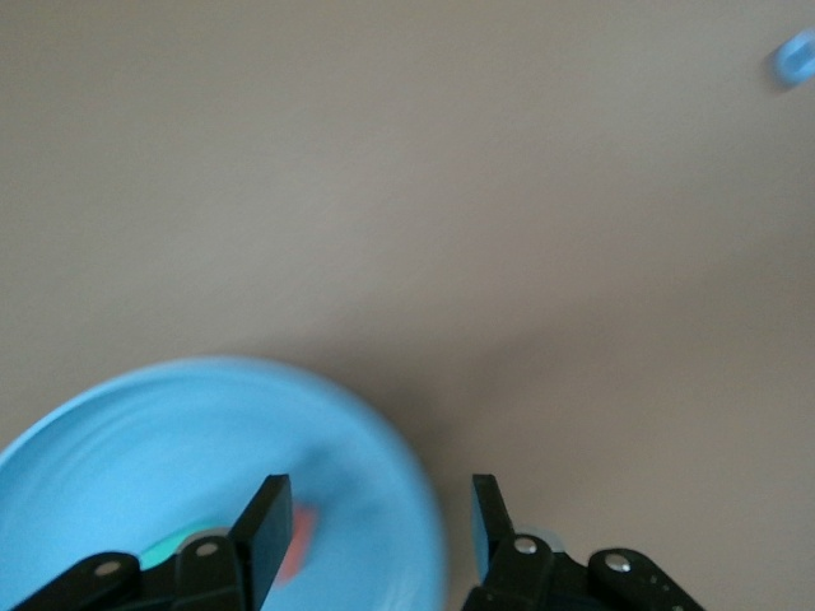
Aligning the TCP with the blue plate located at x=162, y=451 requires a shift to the left.
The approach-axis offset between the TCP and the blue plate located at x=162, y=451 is 5 centimeters.
